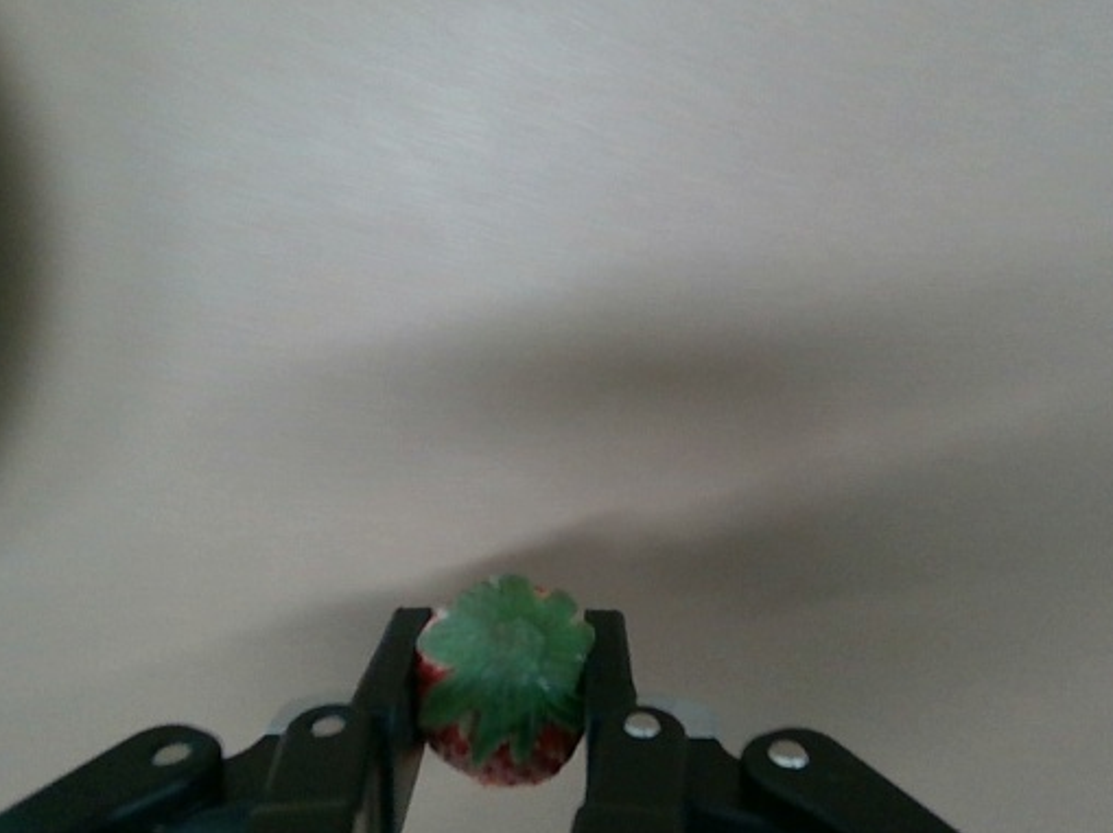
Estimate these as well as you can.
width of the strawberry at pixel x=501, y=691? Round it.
about 0.03 meters

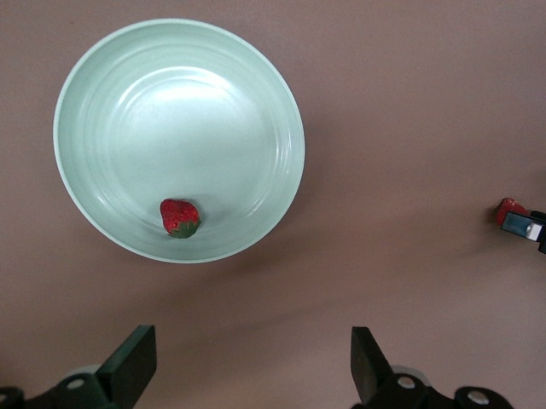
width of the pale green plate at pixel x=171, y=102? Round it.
about 0.20 meters

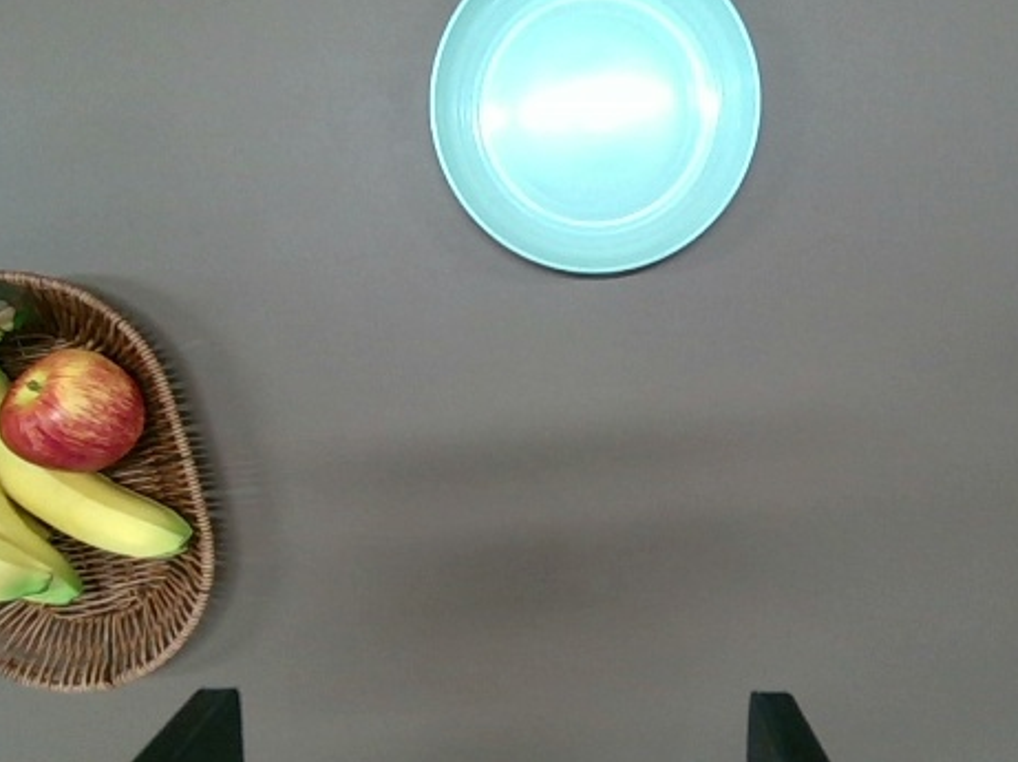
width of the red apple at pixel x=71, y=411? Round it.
about 0.07 meters

